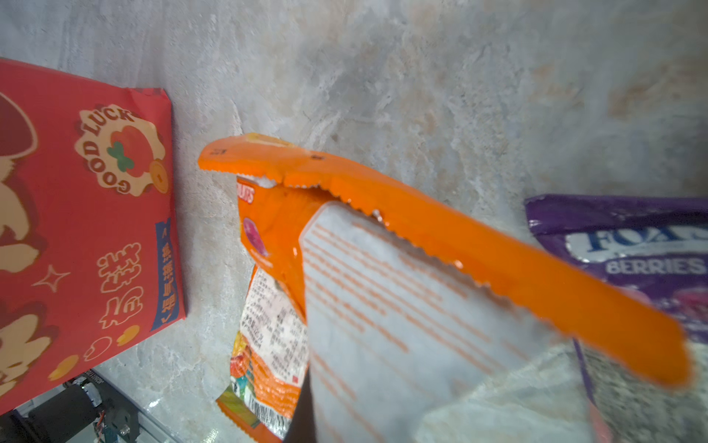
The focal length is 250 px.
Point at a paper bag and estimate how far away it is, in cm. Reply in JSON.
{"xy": [76, 229], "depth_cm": 14.4}
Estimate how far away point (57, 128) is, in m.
0.14
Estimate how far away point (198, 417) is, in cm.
29.8
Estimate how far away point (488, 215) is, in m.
0.13
